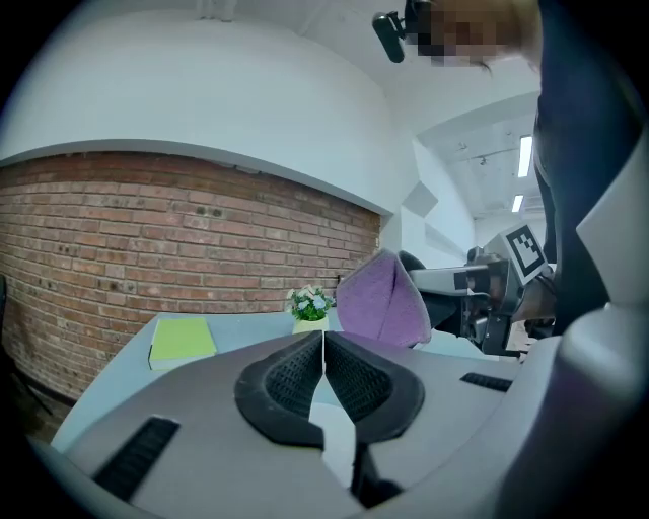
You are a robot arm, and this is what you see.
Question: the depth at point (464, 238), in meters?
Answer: I'd say 2.711 m.

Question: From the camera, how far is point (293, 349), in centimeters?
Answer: Point (293, 349) sits about 7.9 cm away.

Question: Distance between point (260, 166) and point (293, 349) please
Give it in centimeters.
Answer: Roughly 75.0 cm.

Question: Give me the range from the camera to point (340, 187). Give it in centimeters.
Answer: Looks like 78.2 cm.

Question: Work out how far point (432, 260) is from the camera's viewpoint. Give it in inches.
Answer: 74.5 in or so.

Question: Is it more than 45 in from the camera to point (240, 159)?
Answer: no

